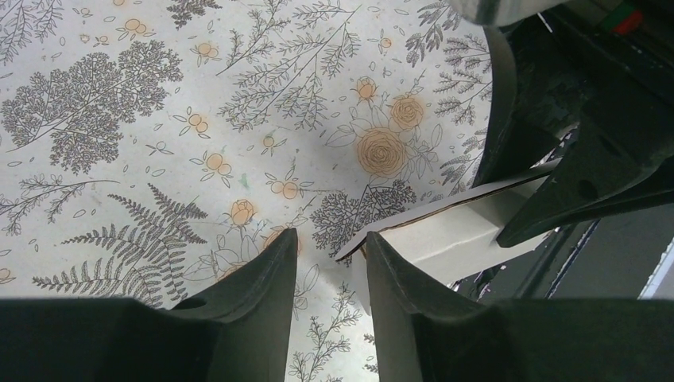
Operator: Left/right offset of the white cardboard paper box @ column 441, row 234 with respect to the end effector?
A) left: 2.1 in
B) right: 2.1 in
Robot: B) right: 2.1 in
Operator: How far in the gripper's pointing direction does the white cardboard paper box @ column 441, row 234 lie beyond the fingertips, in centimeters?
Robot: 1.2 cm
